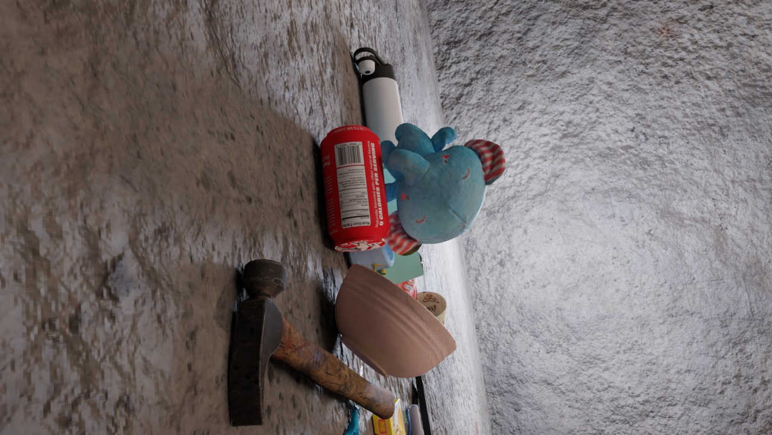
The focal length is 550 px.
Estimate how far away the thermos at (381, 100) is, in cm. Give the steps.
Edges: (369, 47), (388, 140)
Physical size parallel to the image plane ≈ 16.5 cm
Size in the image = sqrt((388 - 369)^2 + (140 - 47)^2) = 95 px
Depth = focal length * physical size / size in the image = 550 * 16.5 / 95 = 95.5 cm
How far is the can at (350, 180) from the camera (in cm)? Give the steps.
Edges: (349, 125), (360, 251)
Physical size parallel to the image plane ≈ 15.3 cm
Size in the image = sqrt((360 - 349)^2 + (251 - 125)^2) = 126 px
Depth = focal length * physical size / size in the image = 550 * 15.3 / 126 = 66.8 cm
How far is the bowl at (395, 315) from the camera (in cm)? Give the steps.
Edges: (347, 270), (450, 354)
Physical size parallel to the image plane ≈ 15.0 cm
Size in the image = sqrt((450 - 347)^2 + (354 - 270)^2) = 133 px
Depth = focal length * physical size / size in the image = 550 * 15.0 / 133 = 62.0 cm
